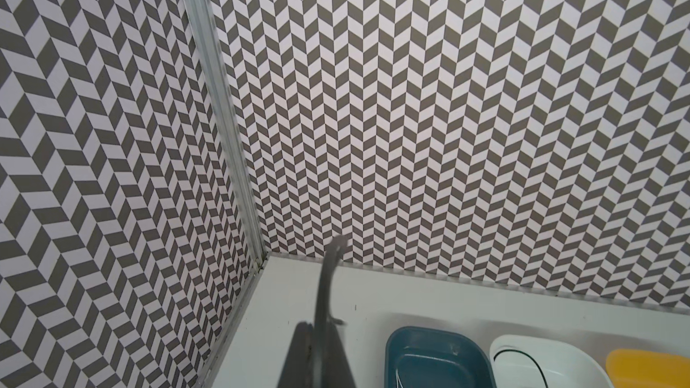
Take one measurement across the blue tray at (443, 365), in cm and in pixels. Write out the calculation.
Physical size ≈ 17.4 cm
Edge pixels: (385, 369), (491, 369)
Size in pixels = 491 - 385 = 106 px
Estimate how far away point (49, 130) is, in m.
0.320
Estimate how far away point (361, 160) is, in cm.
67.2
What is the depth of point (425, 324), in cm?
63.9
